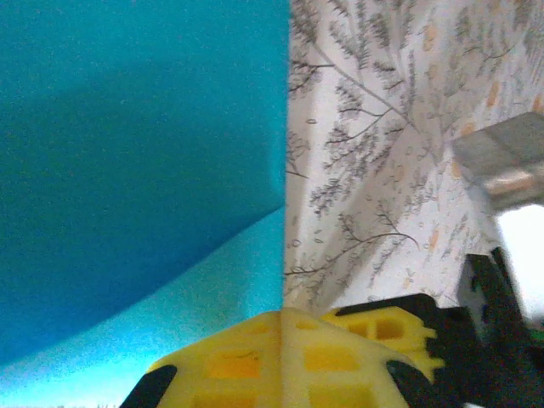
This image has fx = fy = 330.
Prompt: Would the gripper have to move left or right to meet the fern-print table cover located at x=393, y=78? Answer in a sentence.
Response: From the hand's current position, the fern-print table cover is to the right.

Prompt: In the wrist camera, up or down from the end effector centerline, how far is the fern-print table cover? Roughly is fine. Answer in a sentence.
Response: In the end effector frame, the vertical misalignment between the approach axis and the fern-print table cover is 2 inches up.

